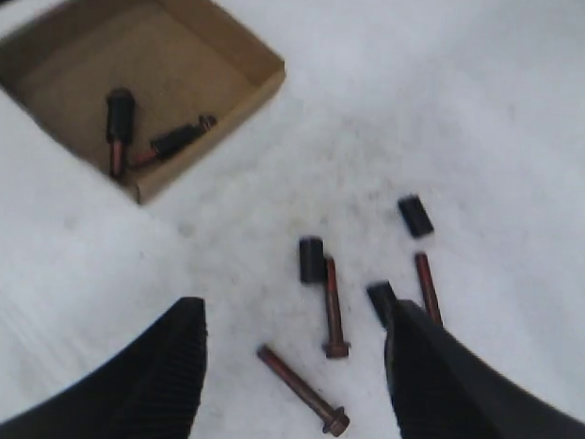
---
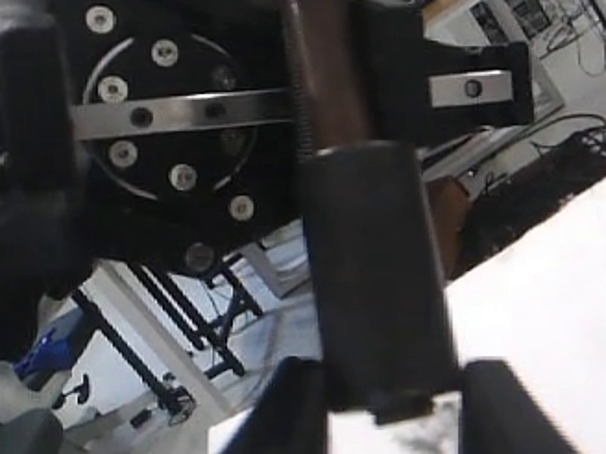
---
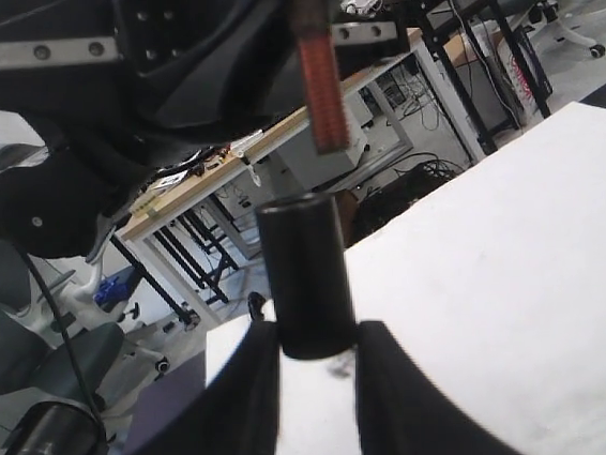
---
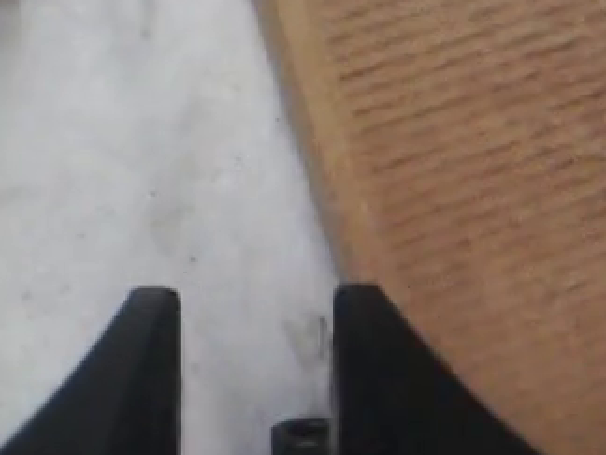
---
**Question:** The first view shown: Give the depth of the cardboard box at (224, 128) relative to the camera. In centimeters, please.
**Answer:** Around 33.2 centimetres.

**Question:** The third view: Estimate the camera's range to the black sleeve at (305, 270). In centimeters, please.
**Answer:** Around 11.1 centimetres.

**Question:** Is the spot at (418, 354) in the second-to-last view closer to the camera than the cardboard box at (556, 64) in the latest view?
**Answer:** No.

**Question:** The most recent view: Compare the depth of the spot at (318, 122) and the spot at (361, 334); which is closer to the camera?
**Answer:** The spot at (361, 334).

